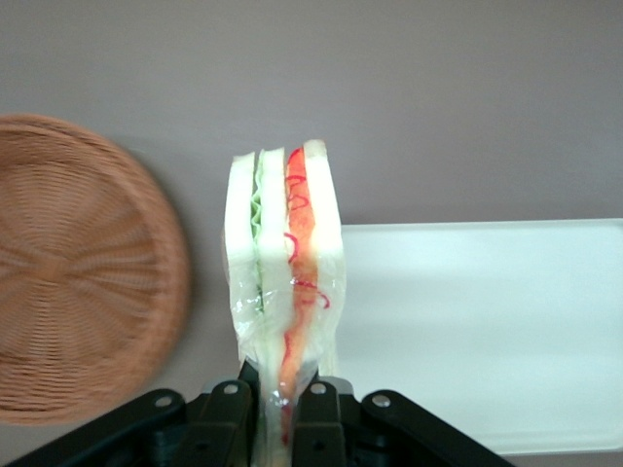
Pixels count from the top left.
**Question:** What's the distance to the point at column 173, row 242 from the camera position, in mm? Answer in JSON.
**Answer:** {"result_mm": 344}

**Question:** please estimate depth for the point at column 124, row 116
Report lengths in mm. Answer in JSON.
**Answer:** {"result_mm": 392}

**Question:** How far back from the lens is the point at column 364, row 386, in mm? Answer in JSON.
**Answer:** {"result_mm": 420}

